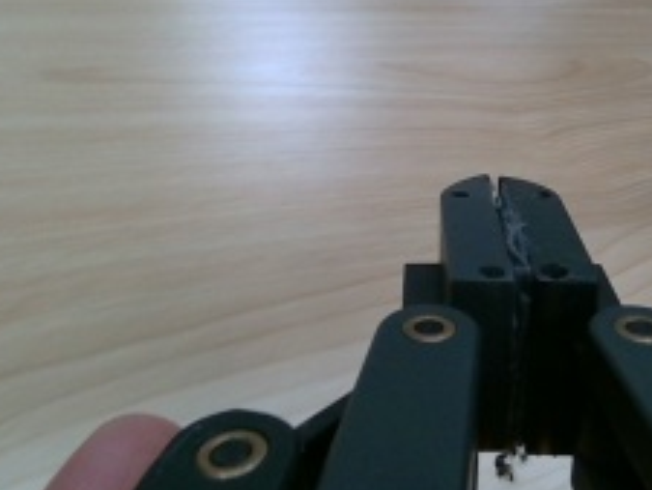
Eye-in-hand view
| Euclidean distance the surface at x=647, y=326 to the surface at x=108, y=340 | 125 mm |
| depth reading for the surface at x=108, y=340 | 158 mm |
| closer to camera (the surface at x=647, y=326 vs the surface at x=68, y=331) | The surface at x=647, y=326 |
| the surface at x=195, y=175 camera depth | 195 mm |
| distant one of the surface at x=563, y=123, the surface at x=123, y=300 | The surface at x=563, y=123 |
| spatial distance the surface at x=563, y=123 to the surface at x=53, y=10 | 193 mm |
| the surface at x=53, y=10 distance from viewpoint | 235 mm |
